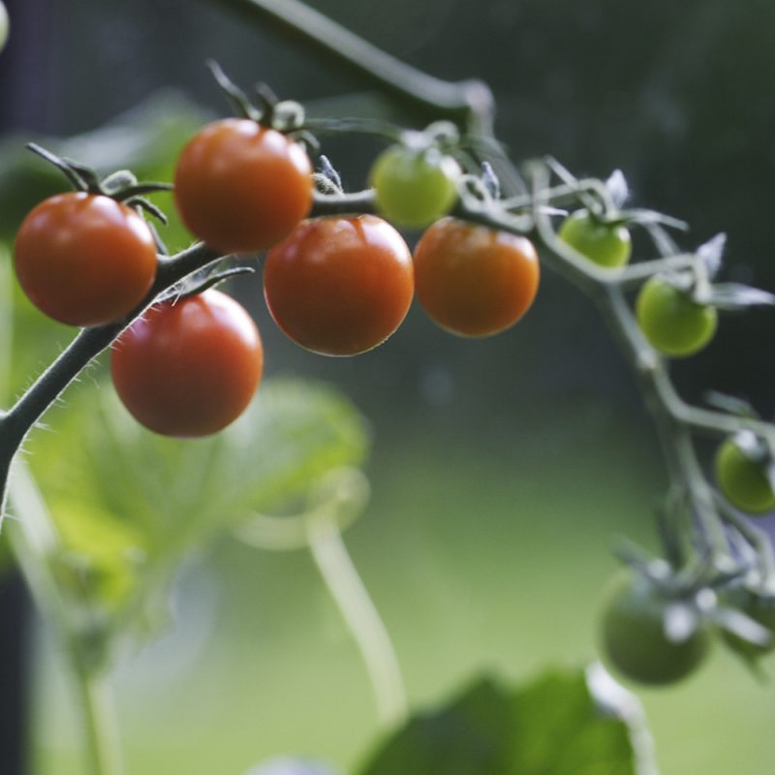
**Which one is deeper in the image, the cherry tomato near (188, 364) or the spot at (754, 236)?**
spot at (754, 236)

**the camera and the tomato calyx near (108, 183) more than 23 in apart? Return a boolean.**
false

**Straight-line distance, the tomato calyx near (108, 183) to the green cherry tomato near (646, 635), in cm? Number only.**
15.8

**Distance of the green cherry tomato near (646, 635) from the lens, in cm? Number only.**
34.9

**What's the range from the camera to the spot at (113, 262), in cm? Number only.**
23.9

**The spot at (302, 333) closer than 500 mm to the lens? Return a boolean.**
true

